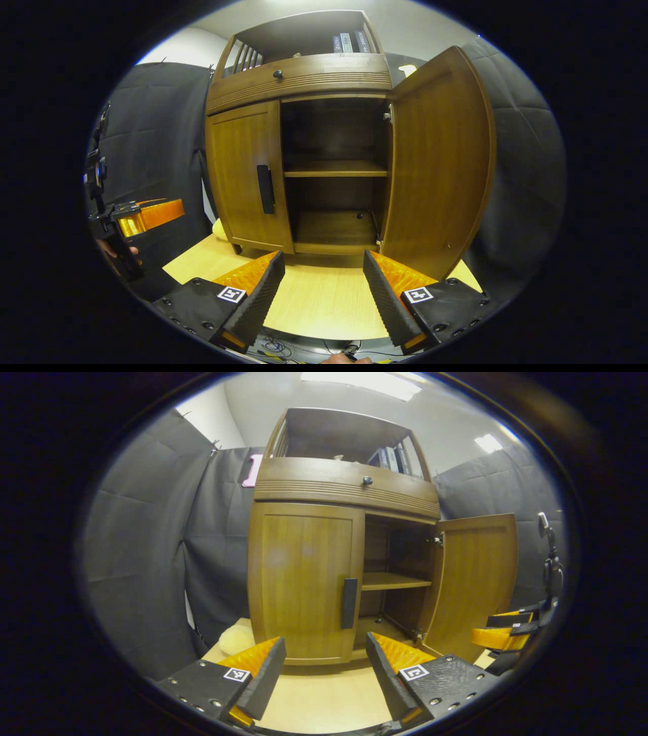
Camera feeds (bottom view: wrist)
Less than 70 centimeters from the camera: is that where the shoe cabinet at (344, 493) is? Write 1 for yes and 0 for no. 1
